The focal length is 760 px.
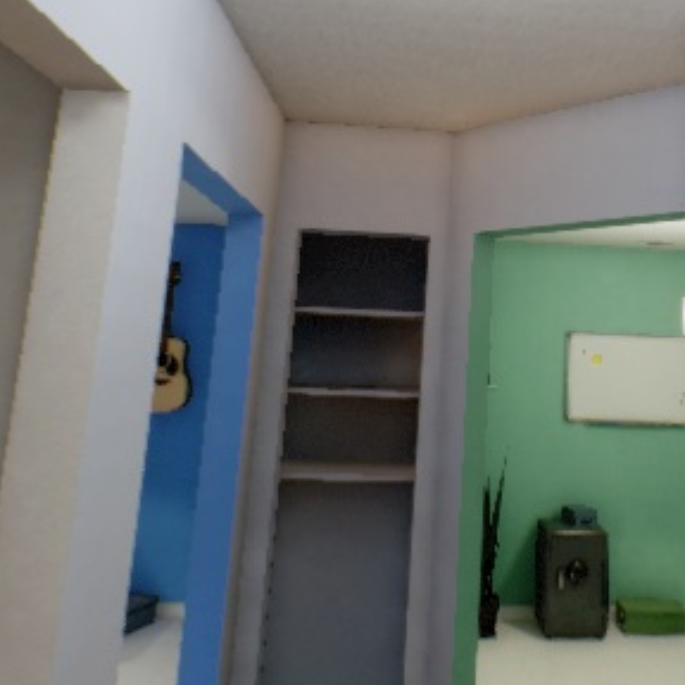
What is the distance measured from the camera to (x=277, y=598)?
345 centimetres

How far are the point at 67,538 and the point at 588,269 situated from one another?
4432mm

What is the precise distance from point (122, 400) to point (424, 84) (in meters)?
1.33

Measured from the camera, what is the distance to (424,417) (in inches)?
110

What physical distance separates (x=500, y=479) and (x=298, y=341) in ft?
6.95

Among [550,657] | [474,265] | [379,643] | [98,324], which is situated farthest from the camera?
[550,657]

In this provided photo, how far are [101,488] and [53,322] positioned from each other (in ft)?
1.04

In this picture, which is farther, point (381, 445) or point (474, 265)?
point (381, 445)

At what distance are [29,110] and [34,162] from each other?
107 mm

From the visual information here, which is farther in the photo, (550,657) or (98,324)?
(550,657)

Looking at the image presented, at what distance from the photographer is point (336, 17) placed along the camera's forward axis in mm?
1914

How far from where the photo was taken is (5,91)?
5.26 ft

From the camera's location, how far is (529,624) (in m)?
5.11

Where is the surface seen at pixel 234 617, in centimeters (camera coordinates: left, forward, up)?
(31, 281, -86)

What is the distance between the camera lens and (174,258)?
5534 mm

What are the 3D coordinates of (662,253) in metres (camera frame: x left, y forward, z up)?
(-2.32, 5.16, 0.64)

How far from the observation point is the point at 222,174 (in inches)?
83.3

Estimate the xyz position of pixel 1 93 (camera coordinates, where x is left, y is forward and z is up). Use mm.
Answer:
(649, 1604, 501)

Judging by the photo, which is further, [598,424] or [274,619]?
[598,424]

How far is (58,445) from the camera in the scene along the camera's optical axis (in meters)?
1.47

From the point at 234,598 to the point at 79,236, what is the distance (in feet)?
5.42

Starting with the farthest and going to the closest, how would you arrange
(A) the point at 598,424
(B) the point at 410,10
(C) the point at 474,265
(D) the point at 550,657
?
(A) the point at 598,424 → (D) the point at 550,657 → (C) the point at 474,265 → (B) the point at 410,10

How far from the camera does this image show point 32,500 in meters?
1.47
